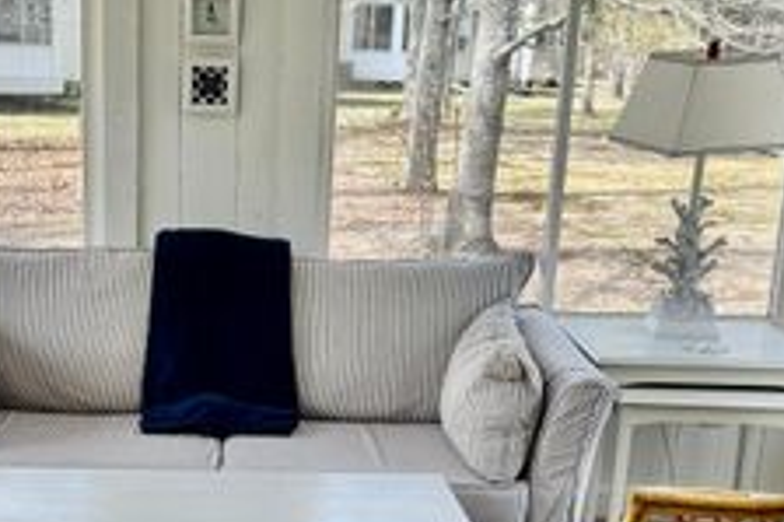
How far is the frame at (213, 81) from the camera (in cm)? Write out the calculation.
Edge pixels: (210, 55), (210, 115)
Physical size ≈ 17.5 cm
Size in pixels = 115 - 55 = 60 px
Focal length ≈ 1310 px
Distance from the camera = focal length × physical size / size in pixels = 1310 × 17.5 / 60 = 382.1 cm
